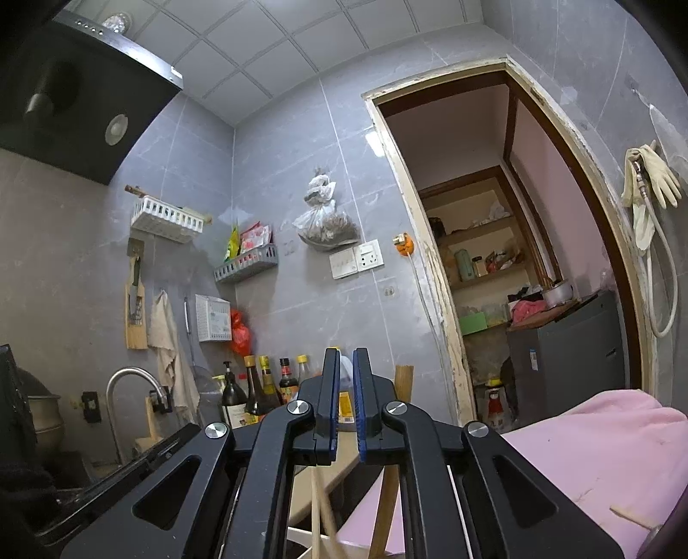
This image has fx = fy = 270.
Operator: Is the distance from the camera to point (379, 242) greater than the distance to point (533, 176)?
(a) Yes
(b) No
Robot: (b) No
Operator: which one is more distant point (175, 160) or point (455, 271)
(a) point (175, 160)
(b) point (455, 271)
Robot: (b) point (455, 271)
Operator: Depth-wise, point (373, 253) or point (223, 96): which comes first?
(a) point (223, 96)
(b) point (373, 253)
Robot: (b) point (373, 253)
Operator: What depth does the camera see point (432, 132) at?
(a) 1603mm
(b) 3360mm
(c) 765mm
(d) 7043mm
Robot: (a) 1603mm
